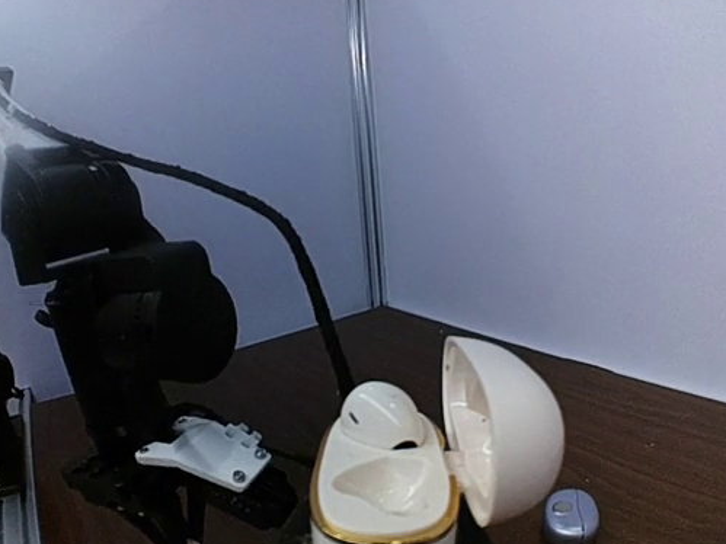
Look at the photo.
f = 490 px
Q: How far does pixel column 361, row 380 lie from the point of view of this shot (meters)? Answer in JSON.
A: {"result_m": 0.695}
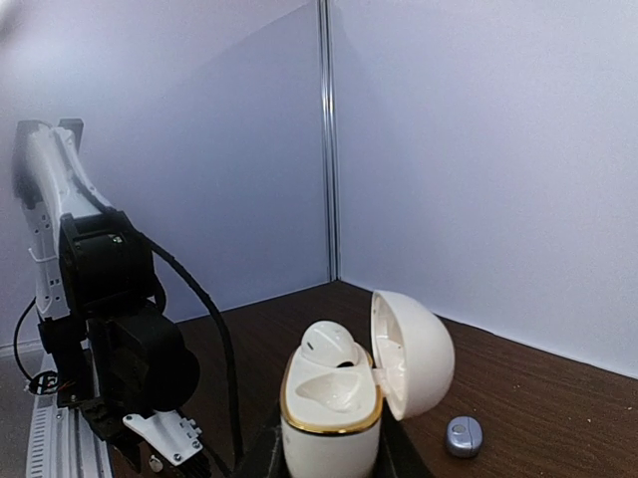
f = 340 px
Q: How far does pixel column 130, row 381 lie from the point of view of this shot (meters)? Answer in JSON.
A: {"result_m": 0.213}
